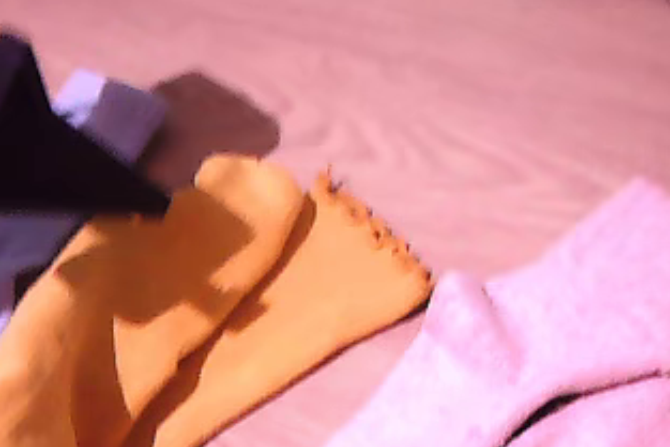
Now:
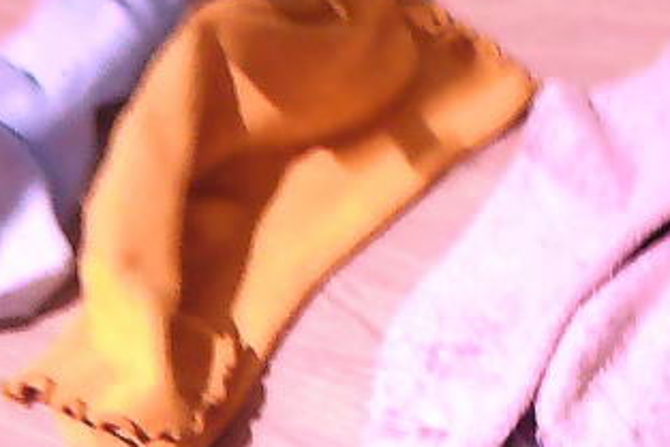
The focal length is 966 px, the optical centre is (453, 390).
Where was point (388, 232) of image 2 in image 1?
[294, 398]
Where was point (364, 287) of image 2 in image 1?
out of view
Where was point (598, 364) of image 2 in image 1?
out of view
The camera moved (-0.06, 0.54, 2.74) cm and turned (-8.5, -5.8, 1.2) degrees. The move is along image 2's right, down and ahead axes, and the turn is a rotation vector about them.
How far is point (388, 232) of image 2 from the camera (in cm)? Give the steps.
In image 1: (294, 398)
Lens distortion: small
Corrected for the turn = (294, 398) rotated by (8.5, 5.8, -1.2) degrees = (391, 257)
Disparity in y = 257 - 232 = 25 px
Pixels from centre = 257 - 390 = -133 px
Depth = (focal length · move down - pixels from centre · move ahead) / disparity = (966 · 0.54 - (-133) · 2.74) / 25 = (521.64 - (-364.42)) / 25 = 886.06 / 25 = 35.4 cm
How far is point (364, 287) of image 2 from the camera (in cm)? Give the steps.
In image 1: out of view, so can't triangulate
Depth by eye ≈ 35.2 cm
